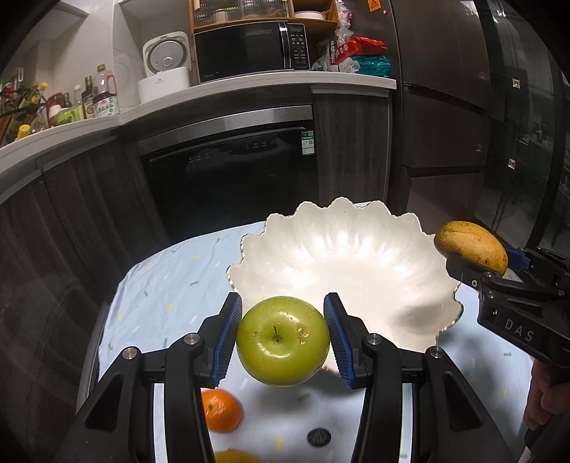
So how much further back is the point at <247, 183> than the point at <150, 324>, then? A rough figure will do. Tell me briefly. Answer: The gap is 47 cm.
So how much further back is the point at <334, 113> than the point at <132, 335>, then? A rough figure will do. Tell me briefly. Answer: The gap is 40 cm.
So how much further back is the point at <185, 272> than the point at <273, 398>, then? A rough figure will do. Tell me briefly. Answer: The gap is 17 cm.
